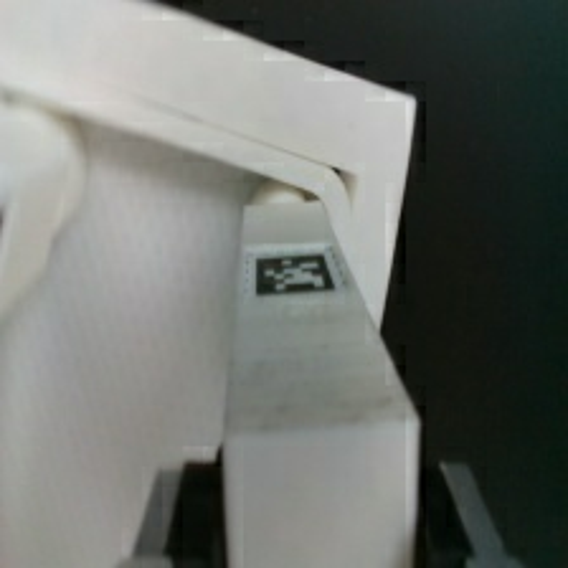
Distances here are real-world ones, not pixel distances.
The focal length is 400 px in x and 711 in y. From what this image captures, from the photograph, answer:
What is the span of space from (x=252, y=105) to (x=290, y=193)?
0.026 m

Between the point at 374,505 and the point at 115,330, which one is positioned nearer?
the point at 374,505

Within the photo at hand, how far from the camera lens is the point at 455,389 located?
22.1cm

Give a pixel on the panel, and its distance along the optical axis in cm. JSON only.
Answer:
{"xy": [128, 254], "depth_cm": 18.6}

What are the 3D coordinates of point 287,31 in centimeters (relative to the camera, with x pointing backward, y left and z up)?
(-17.9, 0.0, 6.2)

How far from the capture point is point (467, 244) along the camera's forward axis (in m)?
0.207

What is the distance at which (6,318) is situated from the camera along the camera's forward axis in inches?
7.24

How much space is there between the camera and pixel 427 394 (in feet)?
0.719

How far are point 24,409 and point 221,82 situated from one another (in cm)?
13.4

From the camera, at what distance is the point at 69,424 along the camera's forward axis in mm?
196

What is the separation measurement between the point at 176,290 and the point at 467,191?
0.482ft

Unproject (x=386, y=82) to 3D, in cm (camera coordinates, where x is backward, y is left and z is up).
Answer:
(-18.8, -4.6, 5.2)

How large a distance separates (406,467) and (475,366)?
0.172m

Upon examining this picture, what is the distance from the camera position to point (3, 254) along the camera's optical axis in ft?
0.391

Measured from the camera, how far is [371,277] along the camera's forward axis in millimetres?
172

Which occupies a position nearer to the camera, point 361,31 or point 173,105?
point 173,105

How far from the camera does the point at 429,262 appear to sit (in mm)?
206

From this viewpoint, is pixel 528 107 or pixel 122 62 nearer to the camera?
pixel 122 62
